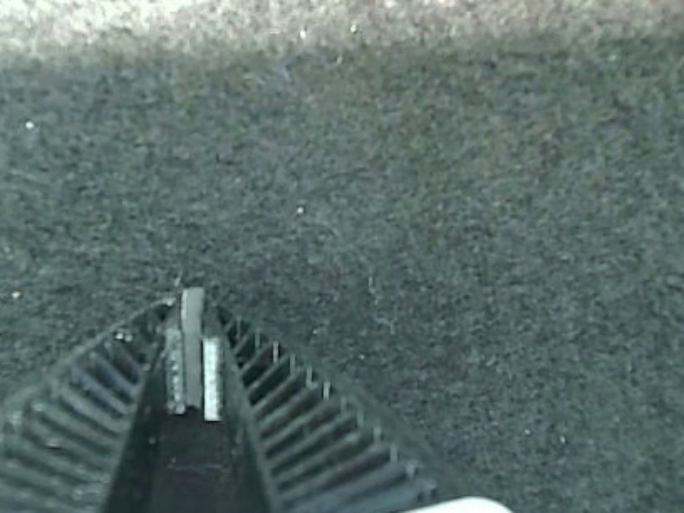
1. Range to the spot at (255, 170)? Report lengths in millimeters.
141 millimeters
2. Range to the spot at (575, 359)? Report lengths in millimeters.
158 millimeters
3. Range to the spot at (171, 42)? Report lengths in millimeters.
133 millimeters
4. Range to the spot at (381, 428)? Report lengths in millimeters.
97 millimeters
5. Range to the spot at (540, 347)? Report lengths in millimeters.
156 millimeters
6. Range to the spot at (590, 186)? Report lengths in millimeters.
150 millimeters
